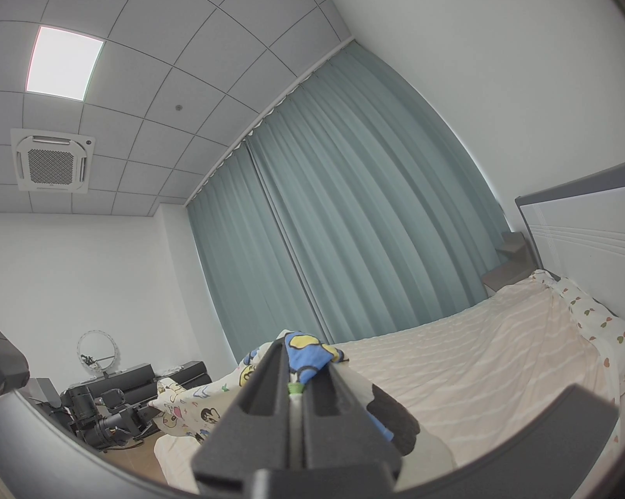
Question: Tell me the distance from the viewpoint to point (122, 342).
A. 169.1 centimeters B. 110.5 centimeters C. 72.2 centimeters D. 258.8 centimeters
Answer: A

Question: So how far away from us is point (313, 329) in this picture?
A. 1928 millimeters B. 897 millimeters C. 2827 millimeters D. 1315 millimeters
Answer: A

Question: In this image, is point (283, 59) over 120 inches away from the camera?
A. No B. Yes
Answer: A

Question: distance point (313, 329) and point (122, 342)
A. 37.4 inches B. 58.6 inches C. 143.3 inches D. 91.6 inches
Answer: D

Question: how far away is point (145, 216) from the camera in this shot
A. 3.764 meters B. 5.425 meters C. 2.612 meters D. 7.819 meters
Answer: C

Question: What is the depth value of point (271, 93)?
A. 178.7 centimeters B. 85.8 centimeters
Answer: A

